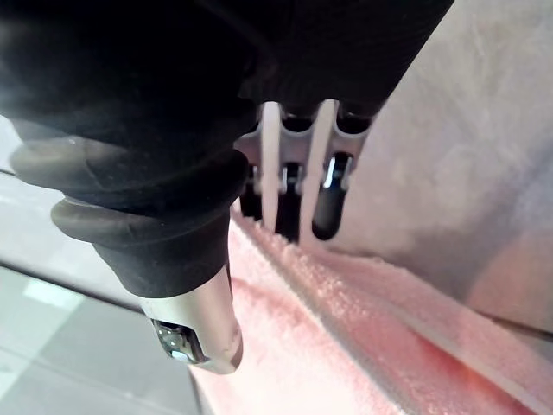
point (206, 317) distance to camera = 8 cm
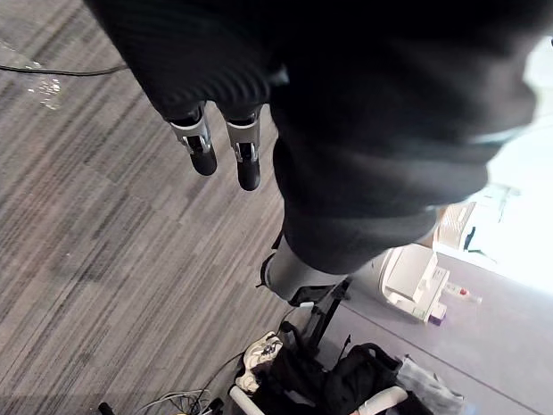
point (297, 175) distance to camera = 7 cm
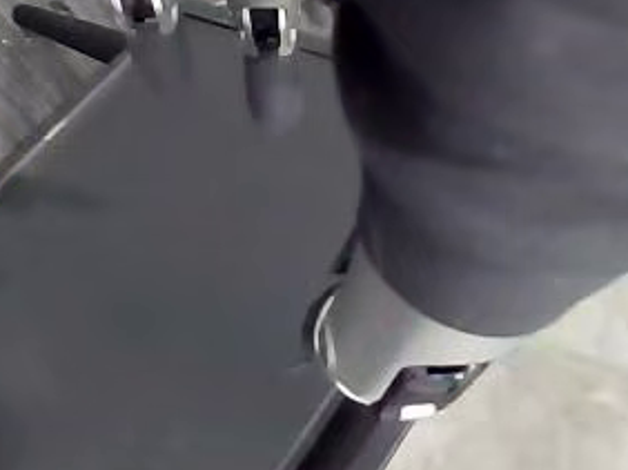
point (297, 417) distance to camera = 33 cm
